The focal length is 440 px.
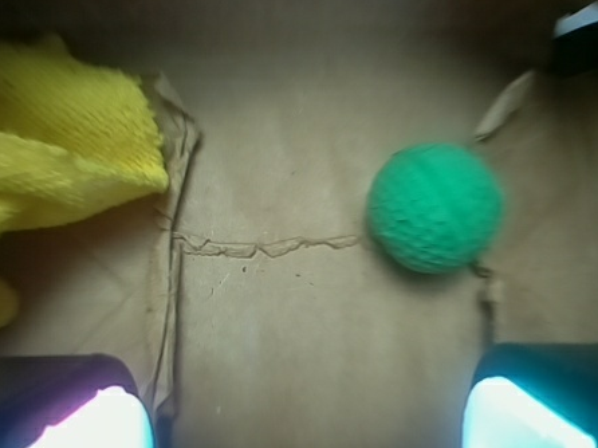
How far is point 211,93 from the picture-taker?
0.530 ft

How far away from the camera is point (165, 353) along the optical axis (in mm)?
136

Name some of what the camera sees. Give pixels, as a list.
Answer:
- green ball (433, 208)

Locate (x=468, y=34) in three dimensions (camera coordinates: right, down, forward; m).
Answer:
(0.066, -0.074, 0.171)

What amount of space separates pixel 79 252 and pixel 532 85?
0.181m

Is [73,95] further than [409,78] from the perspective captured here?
No

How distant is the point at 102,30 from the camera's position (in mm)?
154

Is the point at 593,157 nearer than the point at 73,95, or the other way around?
the point at 73,95

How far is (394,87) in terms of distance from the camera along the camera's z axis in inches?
6.62

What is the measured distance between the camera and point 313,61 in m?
0.167

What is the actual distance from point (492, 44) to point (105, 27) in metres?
0.147

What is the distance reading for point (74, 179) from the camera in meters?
0.104

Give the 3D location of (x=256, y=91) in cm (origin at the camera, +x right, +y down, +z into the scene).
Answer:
(-1.6, -4.9, 16.4)

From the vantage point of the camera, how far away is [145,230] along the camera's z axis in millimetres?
145

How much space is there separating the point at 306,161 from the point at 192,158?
4.0 centimetres

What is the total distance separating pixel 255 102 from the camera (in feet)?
0.534

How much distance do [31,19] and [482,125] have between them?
6.49 inches
